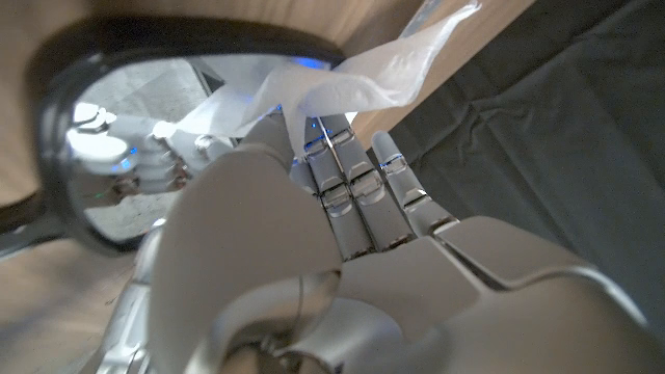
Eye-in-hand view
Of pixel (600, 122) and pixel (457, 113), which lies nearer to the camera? pixel (600, 122)
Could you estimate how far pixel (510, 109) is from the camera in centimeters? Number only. 35.5
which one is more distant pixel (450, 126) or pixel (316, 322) pixel (450, 126)
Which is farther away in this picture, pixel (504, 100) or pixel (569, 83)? pixel (504, 100)
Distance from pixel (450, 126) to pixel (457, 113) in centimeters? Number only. 2.2
